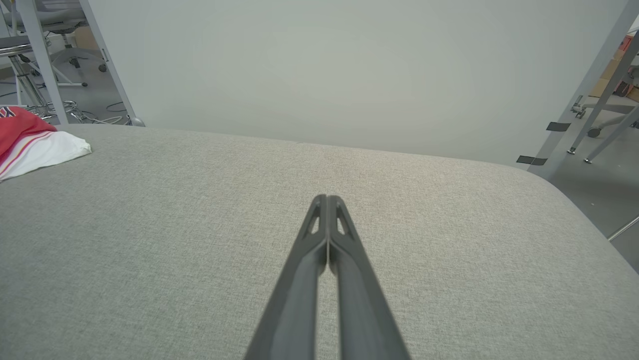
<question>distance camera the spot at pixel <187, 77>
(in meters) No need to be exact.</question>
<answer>0.67 m</answer>
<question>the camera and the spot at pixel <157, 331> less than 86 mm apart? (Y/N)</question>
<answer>N</answer>
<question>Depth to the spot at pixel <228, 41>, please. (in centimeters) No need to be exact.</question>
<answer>58 cm</answer>
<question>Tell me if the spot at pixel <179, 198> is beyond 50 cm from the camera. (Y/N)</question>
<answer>N</answer>
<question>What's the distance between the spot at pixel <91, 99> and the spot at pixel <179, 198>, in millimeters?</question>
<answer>1977 mm</answer>
